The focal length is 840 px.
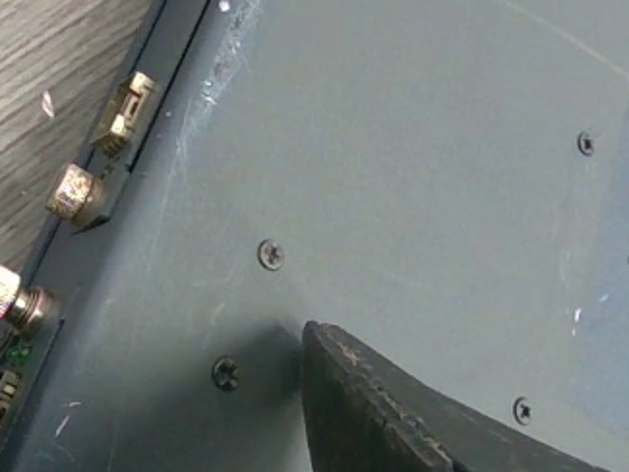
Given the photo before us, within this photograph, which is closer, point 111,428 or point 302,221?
point 111,428

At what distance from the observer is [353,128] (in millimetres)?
172

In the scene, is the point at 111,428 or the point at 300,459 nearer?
the point at 111,428

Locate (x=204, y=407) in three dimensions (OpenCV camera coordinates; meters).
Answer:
(-0.019, 0.029, 0.143)

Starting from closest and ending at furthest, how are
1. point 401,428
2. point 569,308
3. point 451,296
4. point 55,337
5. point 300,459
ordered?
point 401,428 < point 55,337 < point 300,459 < point 451,296 < point 569,308

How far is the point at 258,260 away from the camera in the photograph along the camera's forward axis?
0.506 ft

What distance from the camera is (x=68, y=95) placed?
0.180 meters

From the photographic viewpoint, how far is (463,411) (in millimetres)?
104

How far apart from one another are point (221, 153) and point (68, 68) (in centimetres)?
5.3

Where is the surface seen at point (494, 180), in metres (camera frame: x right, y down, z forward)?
(0.038, -0.012, 0.194)

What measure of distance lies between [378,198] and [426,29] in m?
0.042

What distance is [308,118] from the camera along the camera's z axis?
166 mm

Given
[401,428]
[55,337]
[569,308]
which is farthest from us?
[569,308]

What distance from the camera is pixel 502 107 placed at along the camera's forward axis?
7.83 inches

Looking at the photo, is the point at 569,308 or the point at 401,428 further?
the point at 569,308

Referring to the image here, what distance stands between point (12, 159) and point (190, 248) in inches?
2.05

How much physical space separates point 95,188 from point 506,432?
0.081m

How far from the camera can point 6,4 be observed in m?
0.175

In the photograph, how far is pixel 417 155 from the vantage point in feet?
0.596

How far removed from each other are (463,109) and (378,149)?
2.7 cm

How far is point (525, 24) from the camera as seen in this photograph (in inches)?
8.20

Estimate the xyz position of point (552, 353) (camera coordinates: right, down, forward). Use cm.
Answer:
(5.0, 2.6, 19.6)

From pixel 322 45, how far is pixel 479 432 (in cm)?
9.6
